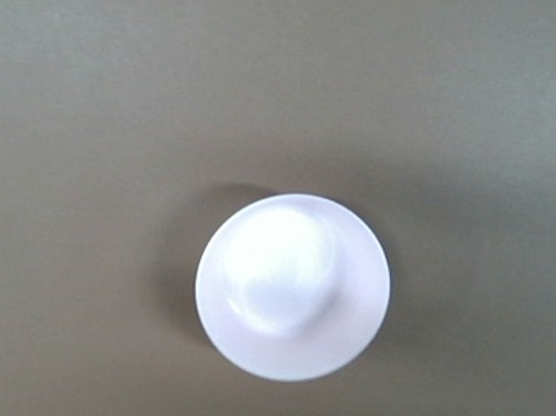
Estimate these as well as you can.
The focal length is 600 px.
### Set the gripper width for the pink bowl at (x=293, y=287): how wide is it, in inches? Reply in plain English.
Width-wise, the pink bowl at (x=293, y=287) comes in at 4.8 in.

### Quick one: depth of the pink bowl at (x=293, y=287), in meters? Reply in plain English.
Along the camera's viewing axis, the pink bowl at (x=293, y=287) is 0.408 m out.

